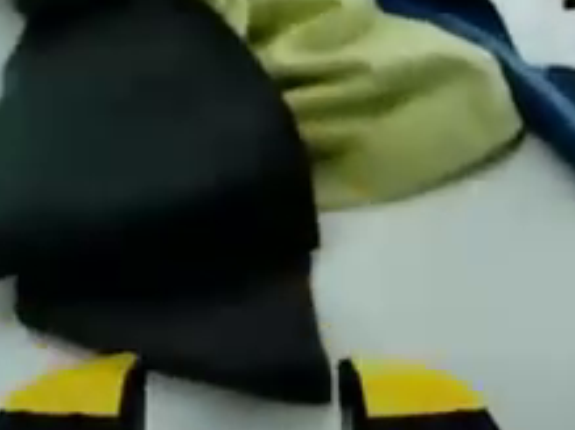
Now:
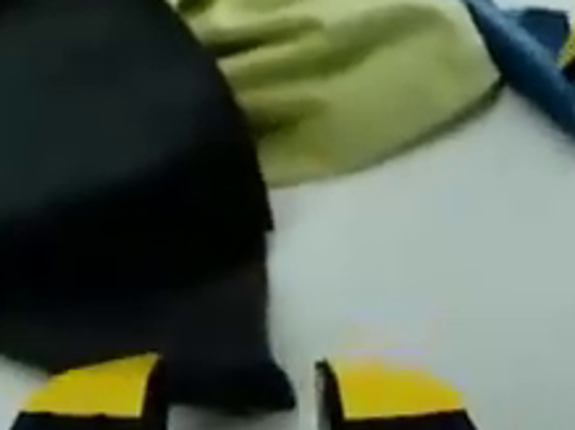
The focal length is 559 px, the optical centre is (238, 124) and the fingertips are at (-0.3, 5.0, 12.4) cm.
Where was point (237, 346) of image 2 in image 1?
[281, 347]
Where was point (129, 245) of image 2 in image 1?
[195, 251]
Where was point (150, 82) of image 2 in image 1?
[217, 111]
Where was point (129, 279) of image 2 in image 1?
[190, 282]
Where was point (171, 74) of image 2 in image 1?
[236, 105]
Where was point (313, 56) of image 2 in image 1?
[362, 96]
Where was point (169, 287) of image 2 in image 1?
[225, 292]
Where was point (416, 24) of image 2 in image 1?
[450, 74]
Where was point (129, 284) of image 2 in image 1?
[190, 287]
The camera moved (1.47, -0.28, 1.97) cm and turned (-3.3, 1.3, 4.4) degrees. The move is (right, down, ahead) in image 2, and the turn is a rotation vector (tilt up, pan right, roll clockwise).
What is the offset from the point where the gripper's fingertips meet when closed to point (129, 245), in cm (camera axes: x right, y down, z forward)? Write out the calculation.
Match in image 1: (195, 251)
Lens distortion: small
Corrected for the turn = (195, 251) rotated by (3.3, -1.3, -4.4) degrees = (191, 221)
Shift in x = 191 - 129 = 62 px
Pixels from centre = 191 - 238 = -47 px
Depth = (focal length * move right - pixels from centre * move ahead) / shift = (559 * 1.47 - (-47) * 1.97) / 62 = (821.73 - (-92.59)) / 62 = 914.32 / 62 = 14.7 cm
Right of the camera = (x - centre x) * depth / focal length = (129 - 238) * 14.7 / 559 = -2.9 cm
Down from the camera = (y - centre y) * depth / focal length = (245 - 124) * 14.7 / 559 = 3.2 cm
From the fingertips = (right, down, depth) - fingertips = (-2.9, 3.2, 14.7) - (-0.3, 5.0, 12.4) = (-2.6, -1.8, 2.3) cm
Between the fingers? no
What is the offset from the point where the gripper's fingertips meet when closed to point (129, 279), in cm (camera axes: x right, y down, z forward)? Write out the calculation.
Match in image 1: (190, 282)
Lens distortion: small
Corrected for the turn = (190, 282) rotated by (3.3, -1.3, -4.4) degrees = (189, 252)
Shift in x = 189 - 129 = 60 px
Pixels from centre = 189 - 238 = -49 px
Depth = (focal length * move right - pixels from centre * move ahead) / shift = (559 * 1.47 - (-49) * 1.97) / 60 = (821.73 - (-96.53)) / 60 = 918.26 / 60 = 15.3 cm
Right of the camera: about -3.1 cm
Down from the camera: about 4.4 cm
From the fingertips = (right, down, depth) - fingertips = (-3.1, 4.4, 15.3) - (-0.3, 5.0, 12.4) = (-2.8, -0.6, 2.9) cm
Between the fingers? no
